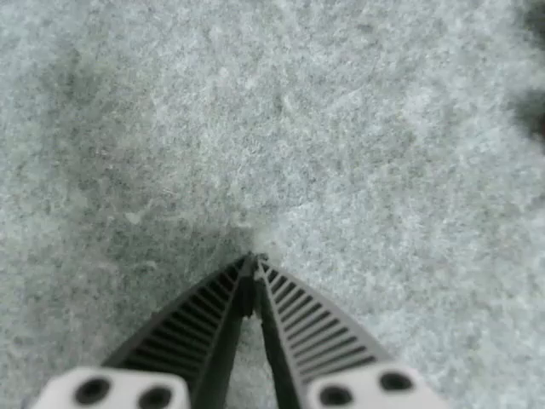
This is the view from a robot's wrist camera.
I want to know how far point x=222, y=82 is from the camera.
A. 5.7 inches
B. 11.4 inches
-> A.
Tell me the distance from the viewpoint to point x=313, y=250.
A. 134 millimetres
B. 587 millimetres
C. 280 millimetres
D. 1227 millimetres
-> A.
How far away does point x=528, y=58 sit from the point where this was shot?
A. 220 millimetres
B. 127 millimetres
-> B.
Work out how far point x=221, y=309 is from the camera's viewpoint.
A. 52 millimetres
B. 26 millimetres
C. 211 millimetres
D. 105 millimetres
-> D.
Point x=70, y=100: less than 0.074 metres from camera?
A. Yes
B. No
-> B.
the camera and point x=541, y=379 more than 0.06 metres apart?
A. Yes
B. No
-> A.
